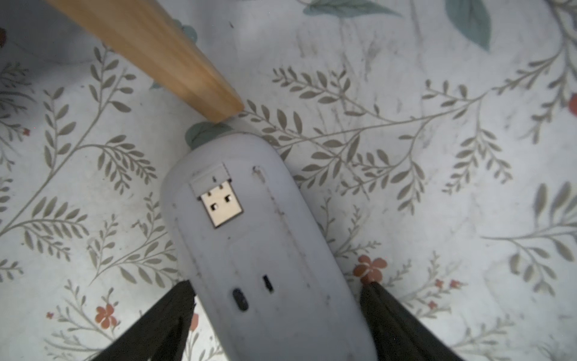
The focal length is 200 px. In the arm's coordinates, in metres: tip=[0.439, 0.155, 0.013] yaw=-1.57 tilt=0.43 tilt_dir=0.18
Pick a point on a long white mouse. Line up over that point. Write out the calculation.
Long white mouse: at (257, 262)
Where the gripper would land: (280, 292)
Gap right in the picture ≈ -0.007 m
Gap up in the picture ≈ 0.023 m
Picture right, in the arm's axes = (cos(yaw), sin(yaw)) = (cos(-1.57), sin(-1.57)) = (0.001, -1.000)
Picture up, in the arm's axes = (-sin(yaw), cos(yaw)) = (1.000, 0.001)
Move = gap right × picture right + gap up × picture up = -0.007 × (0.001, -1.000) + 0.023 × (1.000, 0.001) = (0.023, 0.007) m
Goal = tip + move = (0.439, 0.155) + (0.023, 0.007) = (0.462, 0.162) m
Distance to move = √(0.023² + 0.007²) = 0.024 m
Lined up before moving (within 0.02 m)? 0.024 ≥ 0.02, so no
